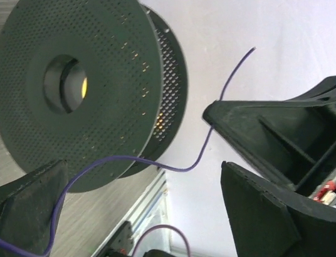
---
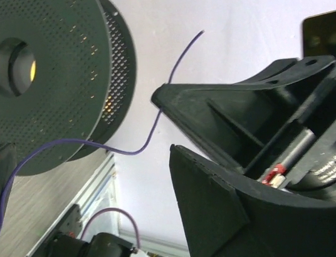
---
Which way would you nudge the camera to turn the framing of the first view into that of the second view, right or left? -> Right.
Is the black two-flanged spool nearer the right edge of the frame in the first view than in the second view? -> Yes.
